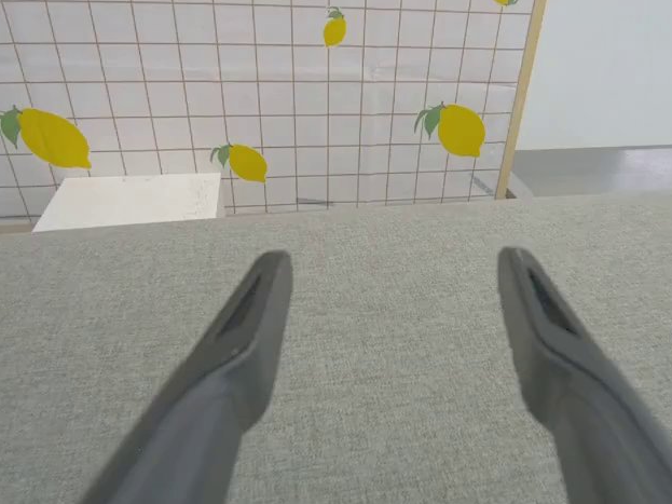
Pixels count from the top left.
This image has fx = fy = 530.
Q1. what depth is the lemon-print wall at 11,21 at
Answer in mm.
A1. Approximately 649 millimeters.

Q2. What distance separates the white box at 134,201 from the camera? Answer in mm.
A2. Approximately 743 millimeters.

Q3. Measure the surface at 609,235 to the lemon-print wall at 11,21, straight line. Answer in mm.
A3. Approximately 715 millimeters.

